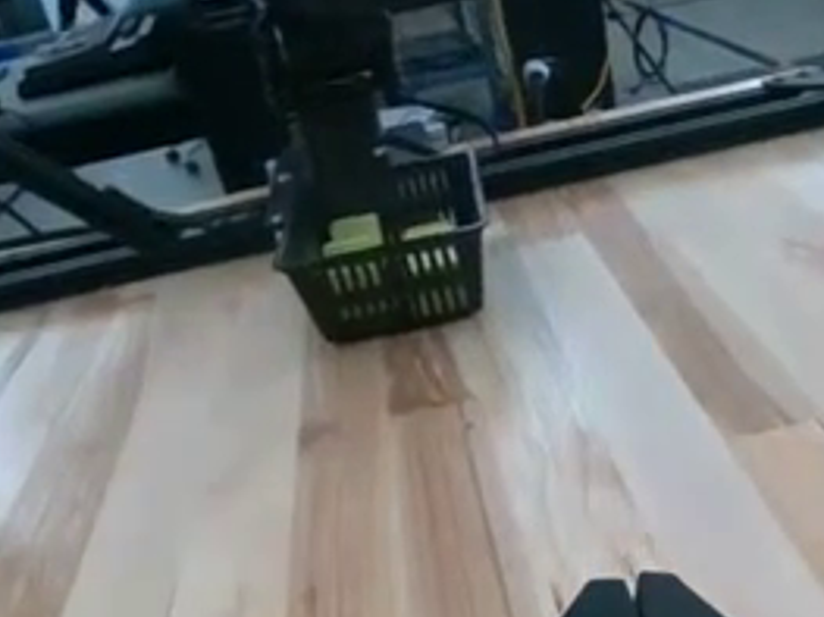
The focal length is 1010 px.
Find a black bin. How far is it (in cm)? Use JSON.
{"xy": [405, 286], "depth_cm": 53.3}
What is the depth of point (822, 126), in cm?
73.5
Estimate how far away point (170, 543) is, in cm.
41.1
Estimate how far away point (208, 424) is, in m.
0.497
